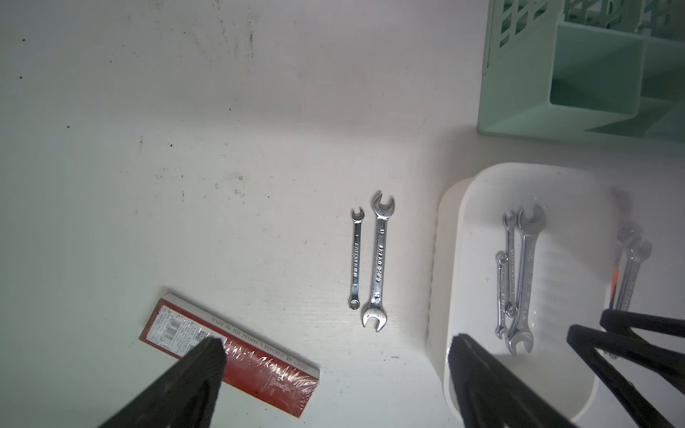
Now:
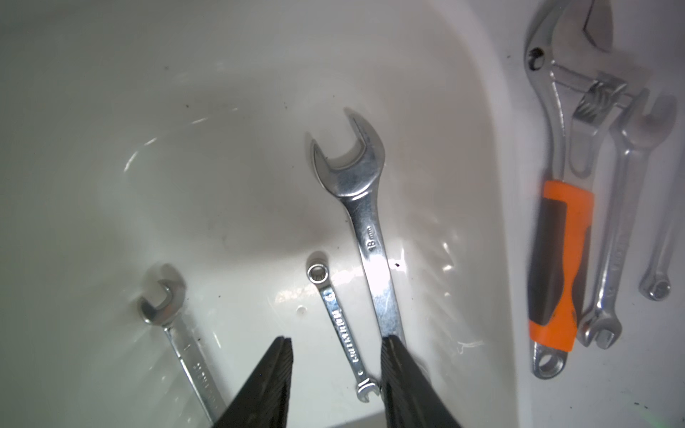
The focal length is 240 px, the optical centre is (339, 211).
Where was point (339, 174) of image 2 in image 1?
[523, 224]
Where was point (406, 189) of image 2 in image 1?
[546, 240]
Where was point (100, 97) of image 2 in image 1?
[452, 165]
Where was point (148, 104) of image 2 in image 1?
[466, 173]
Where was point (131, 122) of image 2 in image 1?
[457, 177]
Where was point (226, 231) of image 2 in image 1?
[472, 231]
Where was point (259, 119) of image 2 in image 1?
[502, 193]
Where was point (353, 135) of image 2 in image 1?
[533, 212]
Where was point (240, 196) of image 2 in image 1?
[483, 219]
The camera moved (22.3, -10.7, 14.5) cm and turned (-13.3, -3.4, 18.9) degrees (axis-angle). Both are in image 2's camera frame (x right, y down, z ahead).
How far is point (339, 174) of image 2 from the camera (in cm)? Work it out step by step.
In image 1: (523, 224)
Lens distortion: small
With the camera's turn undone = (523, 224) rotated by (13.3, 3.4, -18.9) degrees = (540, 99)
Shift in x = 540 - 339 = 201 px
Pixels from centre = 540 - 339 = 201 px
Depth = (focal length * move right - pixels from centre * move ahead) / shift = (240 * 22.3 - 201 * 14.5) / 201 = (5352 - 2914.5) / 201 = 2437.5 / 201 = 12.1 cm
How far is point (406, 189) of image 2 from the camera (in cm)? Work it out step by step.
In image 1: (546, 240)
Lens distortion: small
With the camera's turn undone = (546, 240) rotated by (13.3, 3.4, -18.9) degrees = (568, 107)
Shift in x = 568 - 406 = 162 px
Pixels from centre = 568 - 339 = 229 px
Depth = (focal length * move right - pixels from centre * move ahead) / shift = (240 * 22.3 - 229 * 14.5) / 162 = (5352 - 3320.5) / 162 = 2031.5 / 162 = 12.5 cm
